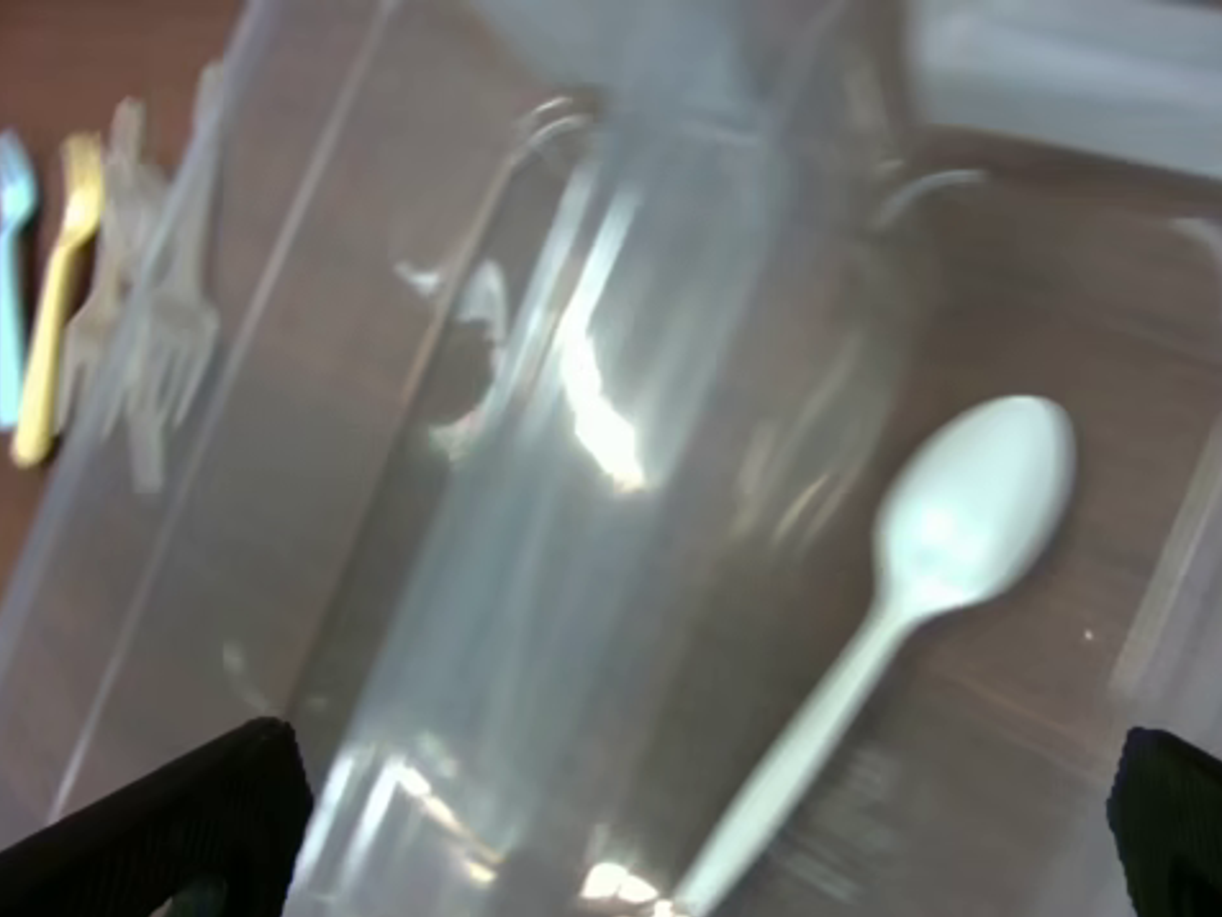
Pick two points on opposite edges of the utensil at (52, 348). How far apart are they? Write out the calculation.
Real span ≈ 16.6 cm
Endpoints: (33, 465), (89, 133)
Span in the image = √((89 − 33)² + (465 − 133)²) = 337 px
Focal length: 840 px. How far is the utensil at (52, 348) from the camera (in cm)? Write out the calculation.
Depth = focal length × real span / span in the image = 840 × 16.6 / 337 = 41.4 cm
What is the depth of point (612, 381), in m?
0.27
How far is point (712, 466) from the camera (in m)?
0.25
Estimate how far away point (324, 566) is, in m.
0.31
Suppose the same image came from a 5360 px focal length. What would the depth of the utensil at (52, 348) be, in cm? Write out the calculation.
Depth = focal length × real span / span in the image = 5360 × 16.6 / 337 = 264.0 cm
